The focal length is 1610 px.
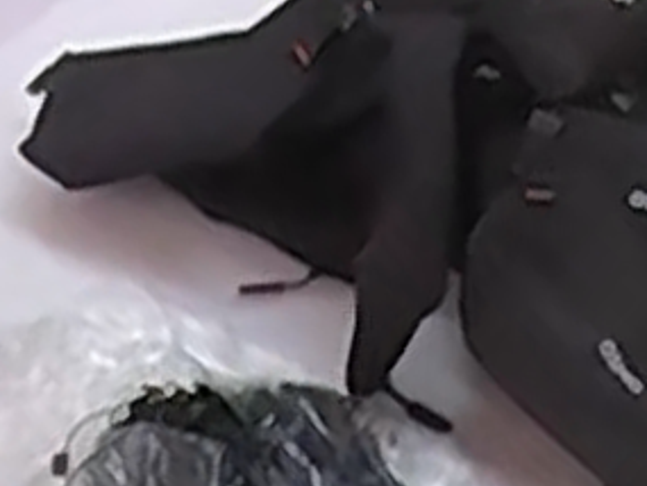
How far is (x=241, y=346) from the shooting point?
2.541 feet

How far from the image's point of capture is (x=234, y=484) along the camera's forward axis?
25.99 inches

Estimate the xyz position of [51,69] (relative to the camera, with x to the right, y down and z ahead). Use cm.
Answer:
(-15.7, -10.0, 94.2)

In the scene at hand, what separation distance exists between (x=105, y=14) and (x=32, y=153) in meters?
0.196

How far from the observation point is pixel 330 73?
2.694ft

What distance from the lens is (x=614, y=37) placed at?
838 mm

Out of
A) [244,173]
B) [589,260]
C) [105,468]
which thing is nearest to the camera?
[105,468]

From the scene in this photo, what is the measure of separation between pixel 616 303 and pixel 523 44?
158mm

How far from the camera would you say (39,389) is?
0.708 meters

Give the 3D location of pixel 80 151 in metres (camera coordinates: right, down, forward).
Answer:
(-0.132, -0.050, 0.887)

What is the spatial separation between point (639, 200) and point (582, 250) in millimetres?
39

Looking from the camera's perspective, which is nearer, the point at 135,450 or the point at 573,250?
the point at 135,450

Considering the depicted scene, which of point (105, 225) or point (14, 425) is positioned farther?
point (105, 225)

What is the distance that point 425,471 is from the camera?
28.09 inches

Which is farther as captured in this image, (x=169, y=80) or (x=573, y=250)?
(x=169, y=80)

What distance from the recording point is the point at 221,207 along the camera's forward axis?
2.795 ft

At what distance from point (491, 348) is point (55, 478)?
19.9cm

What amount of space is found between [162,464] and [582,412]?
0.613 feet

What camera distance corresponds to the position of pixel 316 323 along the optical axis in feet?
2.654

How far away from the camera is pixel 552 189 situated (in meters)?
0.725

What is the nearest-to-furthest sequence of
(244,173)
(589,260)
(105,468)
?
1. (105,468)
2. (589,260)
3. (244,173)

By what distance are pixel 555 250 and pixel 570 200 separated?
2.5 centimetres

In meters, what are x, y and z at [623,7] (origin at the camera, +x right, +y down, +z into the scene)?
(0.157, -0.123, 0.842)
